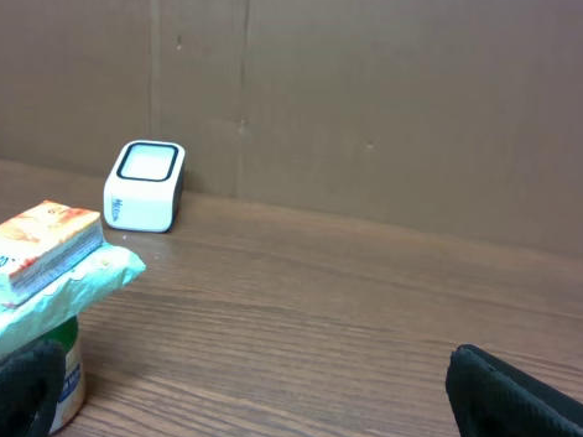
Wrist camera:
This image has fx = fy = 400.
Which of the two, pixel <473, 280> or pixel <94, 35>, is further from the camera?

Pixel <94, 35>

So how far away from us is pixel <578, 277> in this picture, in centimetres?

About 53.8 cm

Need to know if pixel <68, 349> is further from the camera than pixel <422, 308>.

No

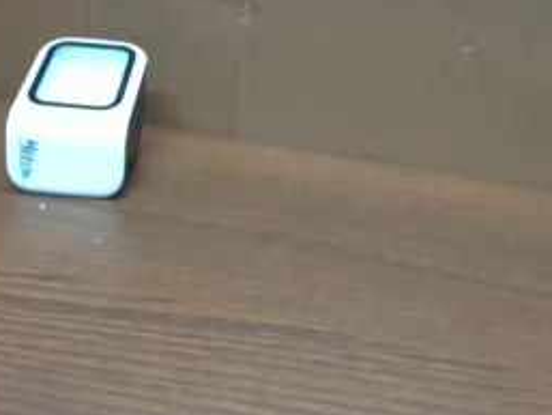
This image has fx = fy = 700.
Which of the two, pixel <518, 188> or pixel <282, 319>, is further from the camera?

Pixel <518, 188>

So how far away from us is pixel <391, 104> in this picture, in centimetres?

About 60.0 cm

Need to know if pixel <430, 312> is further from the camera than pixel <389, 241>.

No

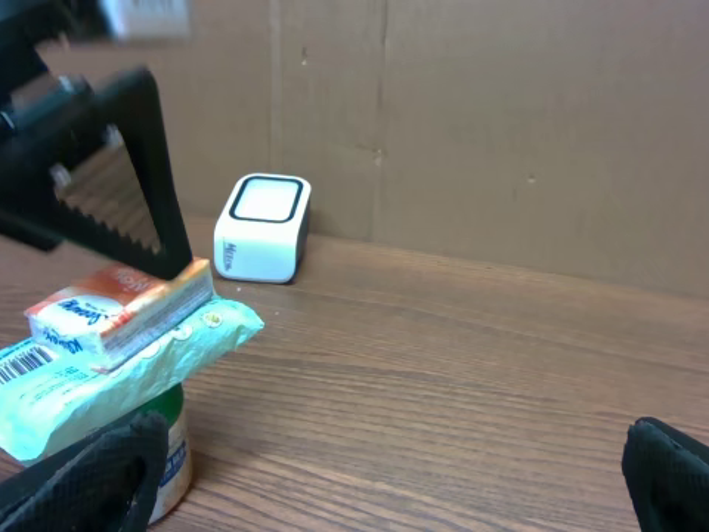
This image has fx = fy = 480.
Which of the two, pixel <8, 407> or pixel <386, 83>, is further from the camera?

Pixel <386, 83>

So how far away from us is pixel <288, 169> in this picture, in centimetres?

About 64.9 cm

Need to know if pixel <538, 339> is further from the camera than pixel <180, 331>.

Yes

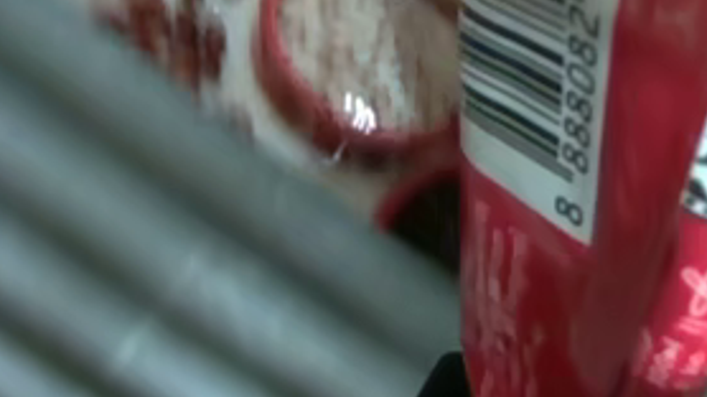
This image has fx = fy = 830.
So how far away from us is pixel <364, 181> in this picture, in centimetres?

About 10.5 cm

